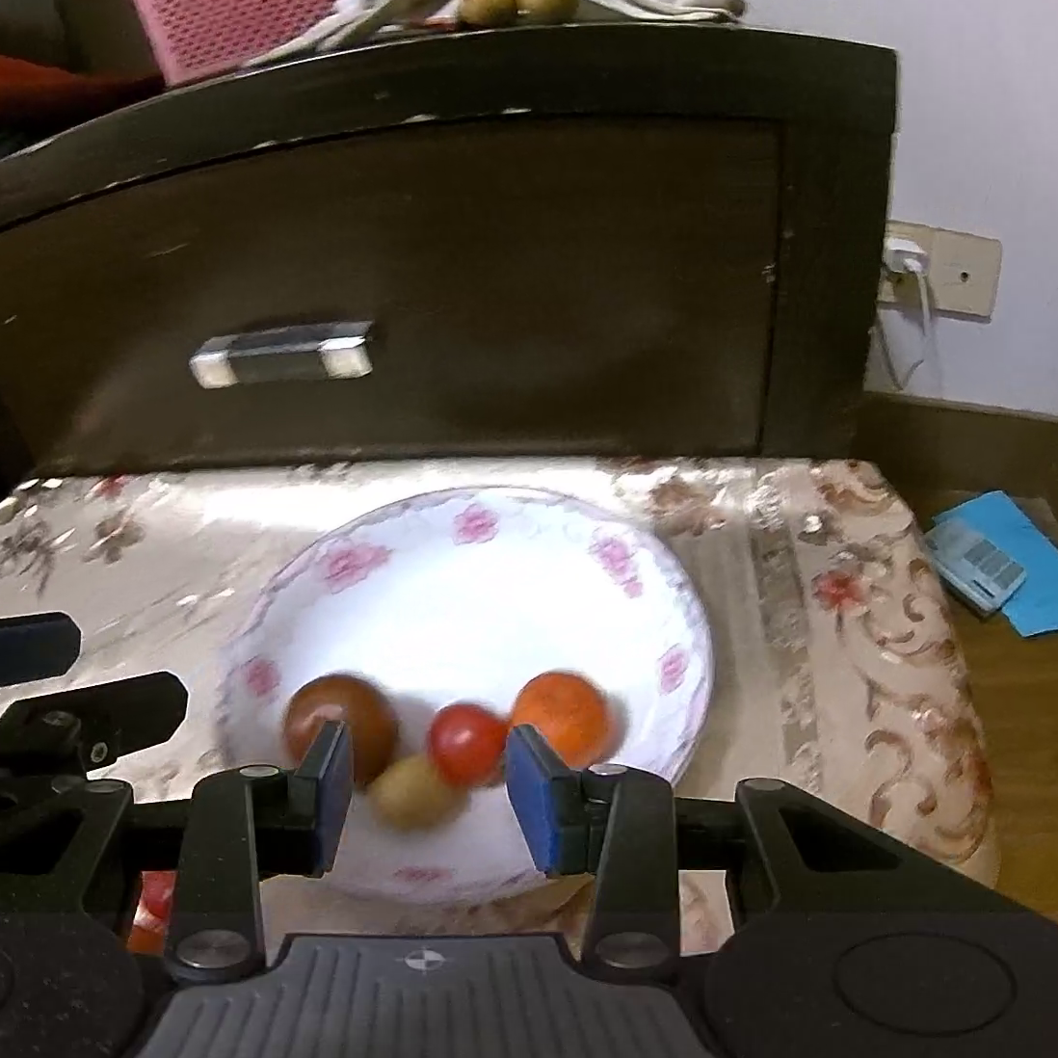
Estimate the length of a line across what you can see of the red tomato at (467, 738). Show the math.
Real size ~ 2.8 cm
Edges: (457, 786), (474, 705)
Apparent size = sqrt((474 - 457)**2 + (786 - 705)**2) = 83 px
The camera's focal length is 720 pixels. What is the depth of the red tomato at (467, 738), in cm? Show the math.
Distance = focal length * real size / apparent size = 720 * 2.8 / 83 = 24.3 cm
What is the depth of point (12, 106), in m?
0.375
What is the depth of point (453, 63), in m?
0.219
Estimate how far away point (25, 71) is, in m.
0.392
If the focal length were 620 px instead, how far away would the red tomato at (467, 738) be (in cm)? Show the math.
Distance = focal length * real size / apparent size = 620 * 2.8 / 83 = 20.9 cm
